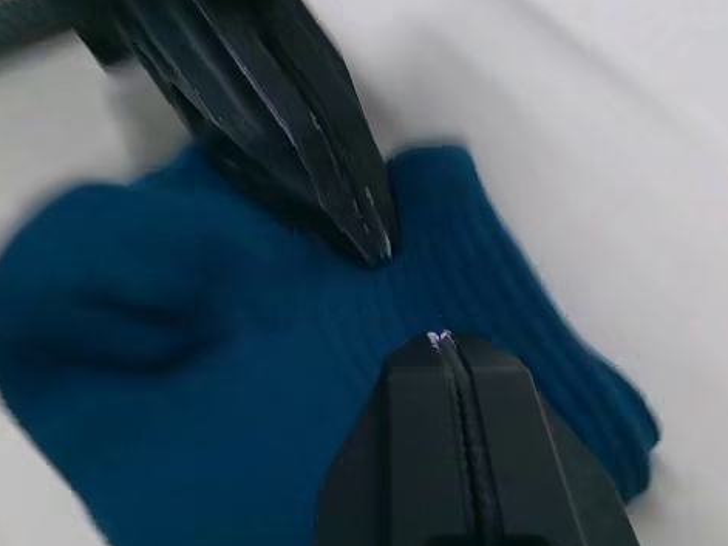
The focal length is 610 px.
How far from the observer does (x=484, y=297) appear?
10.8 centimetres

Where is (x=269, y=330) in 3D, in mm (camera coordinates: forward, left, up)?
(112, 17, -11)

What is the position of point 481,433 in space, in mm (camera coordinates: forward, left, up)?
(65, -13, -18)

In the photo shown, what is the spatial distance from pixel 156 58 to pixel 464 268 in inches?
2.71

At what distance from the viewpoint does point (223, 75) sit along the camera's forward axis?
0.369ft

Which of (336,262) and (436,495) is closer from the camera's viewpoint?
(436,495)

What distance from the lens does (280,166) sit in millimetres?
113

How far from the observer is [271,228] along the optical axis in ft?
0.409

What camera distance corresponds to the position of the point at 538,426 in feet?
0.216

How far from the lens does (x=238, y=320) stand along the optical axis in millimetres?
114

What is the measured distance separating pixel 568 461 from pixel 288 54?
0.284 ft

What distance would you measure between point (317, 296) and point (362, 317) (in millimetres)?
11

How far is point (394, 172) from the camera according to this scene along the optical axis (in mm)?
128

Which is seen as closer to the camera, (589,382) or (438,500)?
(438,500)

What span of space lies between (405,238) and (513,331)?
0.029 metres

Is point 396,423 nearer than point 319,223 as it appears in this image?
Yes

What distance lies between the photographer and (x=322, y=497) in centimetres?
6.2

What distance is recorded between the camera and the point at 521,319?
10.5cm

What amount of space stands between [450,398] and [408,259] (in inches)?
1.96

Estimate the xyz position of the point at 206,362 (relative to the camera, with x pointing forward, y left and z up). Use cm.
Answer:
(10.7, 2.8, -1.6)
